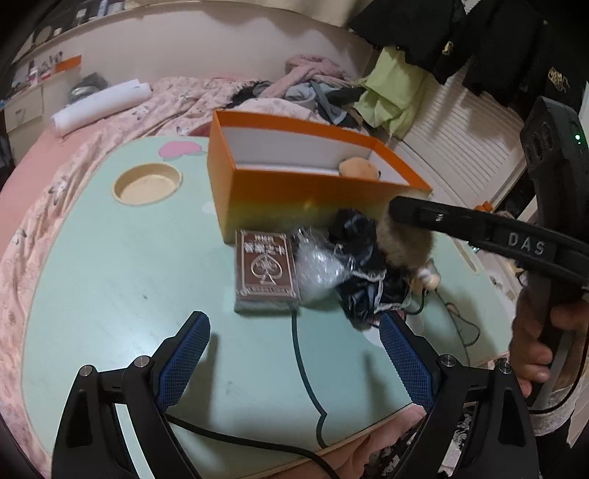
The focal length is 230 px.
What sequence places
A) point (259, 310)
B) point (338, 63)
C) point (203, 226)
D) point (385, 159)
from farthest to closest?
point (338, 63), point (385, 159), point (203, 226), point (259, 310)

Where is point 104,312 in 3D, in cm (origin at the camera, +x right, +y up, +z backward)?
(-11.9, -3.9, -10.1)

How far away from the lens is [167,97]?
59.6 cm

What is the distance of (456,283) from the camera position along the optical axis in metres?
0.234

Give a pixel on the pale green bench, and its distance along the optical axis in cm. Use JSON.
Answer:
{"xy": [110, 276], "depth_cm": 11.7}

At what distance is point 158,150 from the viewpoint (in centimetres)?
22.3

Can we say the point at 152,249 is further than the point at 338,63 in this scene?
No

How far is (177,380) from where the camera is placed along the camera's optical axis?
2.69 inches

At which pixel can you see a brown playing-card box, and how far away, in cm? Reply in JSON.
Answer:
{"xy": [265, 273], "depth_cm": 13.6}

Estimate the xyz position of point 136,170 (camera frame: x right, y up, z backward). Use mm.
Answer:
(-172, 87, -191)

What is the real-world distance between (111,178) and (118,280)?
13.2 centimetres

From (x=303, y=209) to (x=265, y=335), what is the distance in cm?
9.5

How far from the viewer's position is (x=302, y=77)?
0.840m

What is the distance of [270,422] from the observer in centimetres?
9.6

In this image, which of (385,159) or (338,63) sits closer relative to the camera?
(385,159)

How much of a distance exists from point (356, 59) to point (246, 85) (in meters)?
0.805

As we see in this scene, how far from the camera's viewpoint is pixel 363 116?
999mm

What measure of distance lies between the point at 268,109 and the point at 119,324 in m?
0.613

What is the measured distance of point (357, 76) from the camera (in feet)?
3.774

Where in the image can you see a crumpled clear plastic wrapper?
[318,269]
